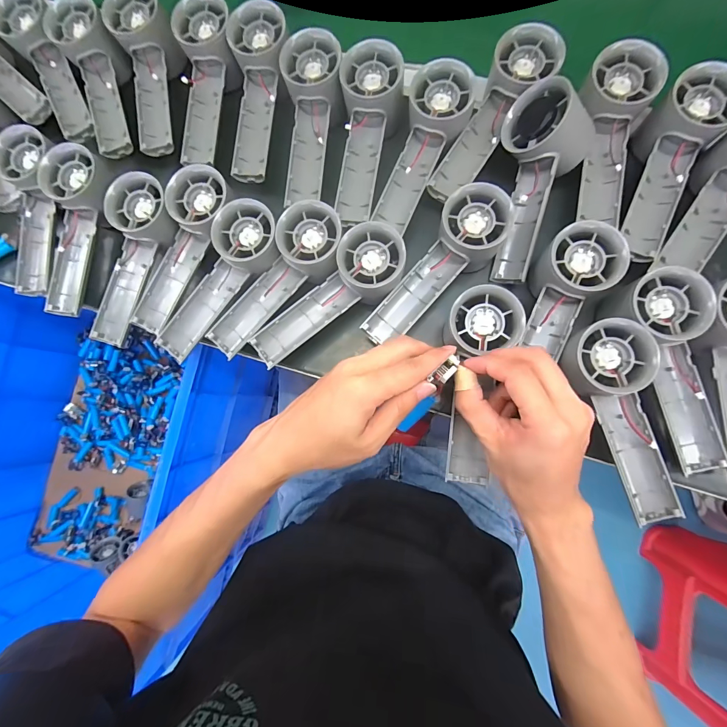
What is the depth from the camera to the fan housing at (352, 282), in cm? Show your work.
Opposite edges: (395, 228), (273, 366)
True size across the view: about 16.5 cm
Size in the image = sqrt((395 - 273)^2 + (366 - 228)^2) = 184 px
Focal length: about 350 px
Distance from the camera = focal length * true size / size in the image = 350 * 16.5 / 184 = 31.4 cm
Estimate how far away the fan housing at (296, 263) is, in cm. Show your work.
Opposite edges: (325, 203), (229, 358)
True size across the view: about 16.6 cm
Size in the image = sqrt((325 - 229)^2 + (358 - 203)^2) = 182 px
Distance from the camera = focal length * true size / size in the image = 350 * 16.6 / 182 = 31.9 cm
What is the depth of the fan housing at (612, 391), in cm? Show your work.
Opposite edges: (591, 323), (684, 516)
True size across the view: about 16.3 cm
Size in the image = sqrt((684 - 591)^2 + (516 - 323)^2) = 214 px
Distance from the camera = focal length * true size / size in the image = 350 * 16.3 / 214 = 26.7 cm
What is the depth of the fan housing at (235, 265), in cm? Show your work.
Opposite edges: (269, 210), (157, 345)
True size across the view: about 16.2 cm
Size in the image = sqrt((269 - 157)^2 + (345 - 210)^2) = 175 px
Distance from the camera = focal length * true size / size in the image = 350 * 16.2 / 175 = 32.4 cm
